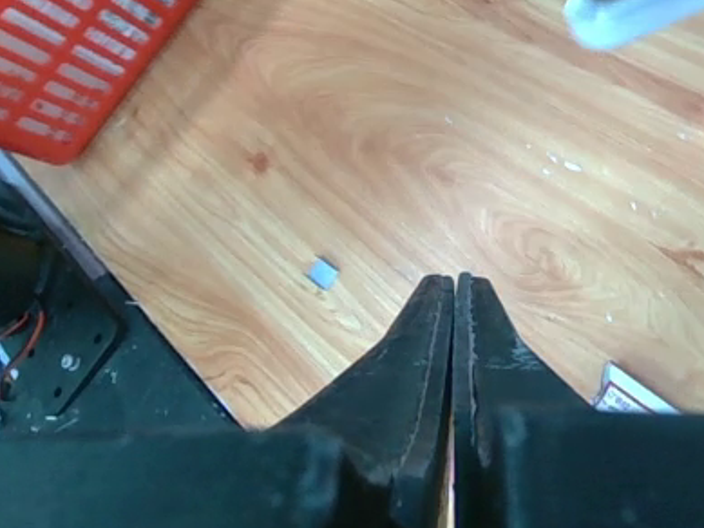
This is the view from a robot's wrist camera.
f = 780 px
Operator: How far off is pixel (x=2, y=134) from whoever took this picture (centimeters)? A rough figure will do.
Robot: 52cm
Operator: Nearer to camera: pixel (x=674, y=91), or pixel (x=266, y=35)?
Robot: pixel (x=674, y=91)
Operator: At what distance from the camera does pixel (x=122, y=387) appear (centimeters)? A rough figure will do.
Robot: 48cm
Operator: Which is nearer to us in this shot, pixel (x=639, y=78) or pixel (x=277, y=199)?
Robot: pixel (x=639, y=78)
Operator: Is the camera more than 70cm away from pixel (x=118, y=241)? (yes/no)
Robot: no
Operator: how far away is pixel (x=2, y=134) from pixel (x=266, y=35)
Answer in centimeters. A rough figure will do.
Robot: 18cm
